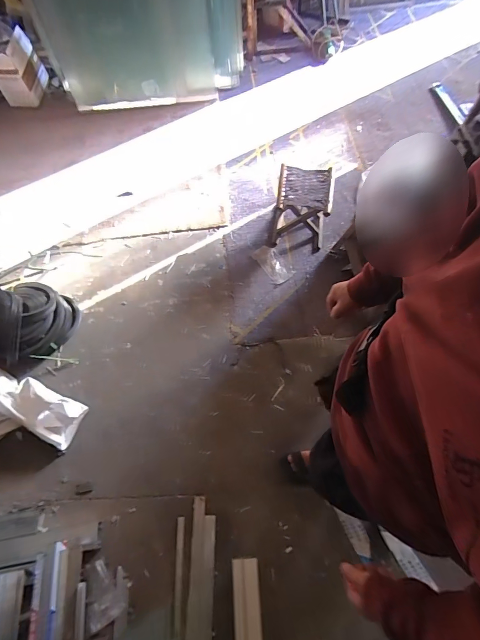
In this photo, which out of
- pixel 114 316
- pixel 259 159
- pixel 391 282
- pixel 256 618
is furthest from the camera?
pixel 259 159

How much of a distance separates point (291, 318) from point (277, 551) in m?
0.852

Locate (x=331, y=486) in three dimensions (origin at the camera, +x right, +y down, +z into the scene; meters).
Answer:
(0.165, 0.301, 0.620)

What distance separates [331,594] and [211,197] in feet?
5.547

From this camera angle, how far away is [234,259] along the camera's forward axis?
162.5cm

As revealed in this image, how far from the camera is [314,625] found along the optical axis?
104.9cm

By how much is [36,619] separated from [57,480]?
15.56 inches

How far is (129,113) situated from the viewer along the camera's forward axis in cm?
204.5

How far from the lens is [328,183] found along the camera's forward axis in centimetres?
144.7

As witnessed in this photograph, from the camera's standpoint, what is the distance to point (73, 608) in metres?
1.030

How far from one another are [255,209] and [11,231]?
1.214 m

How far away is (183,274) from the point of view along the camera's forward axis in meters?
1.592

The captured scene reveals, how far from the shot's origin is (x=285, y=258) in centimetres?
160.5

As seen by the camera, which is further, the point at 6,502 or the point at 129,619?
the point at 6,502

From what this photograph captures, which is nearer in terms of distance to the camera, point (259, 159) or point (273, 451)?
point (273, 451)

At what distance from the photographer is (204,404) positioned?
1341mm

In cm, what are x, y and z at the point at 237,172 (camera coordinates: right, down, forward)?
(-1.3, -78.7, 182.5)

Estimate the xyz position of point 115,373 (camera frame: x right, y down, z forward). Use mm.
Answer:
(-512, 219, 1408)

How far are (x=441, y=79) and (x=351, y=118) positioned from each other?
71.1 cm

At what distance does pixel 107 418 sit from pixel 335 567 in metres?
0.949

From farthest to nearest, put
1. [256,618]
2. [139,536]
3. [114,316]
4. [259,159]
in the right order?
[259,159] > [114,316] > [139,536] > [256,618]

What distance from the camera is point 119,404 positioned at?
1356mm
